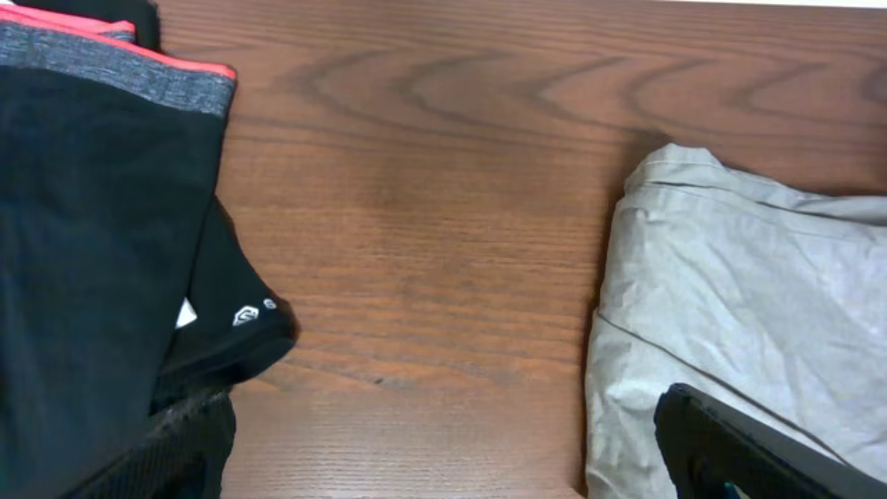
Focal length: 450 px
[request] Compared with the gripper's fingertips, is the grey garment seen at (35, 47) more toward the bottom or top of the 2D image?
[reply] top
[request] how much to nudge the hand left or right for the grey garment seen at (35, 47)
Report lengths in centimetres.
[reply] 31.4 cm to the left
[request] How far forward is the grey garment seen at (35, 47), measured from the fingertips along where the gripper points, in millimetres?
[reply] 302 mm
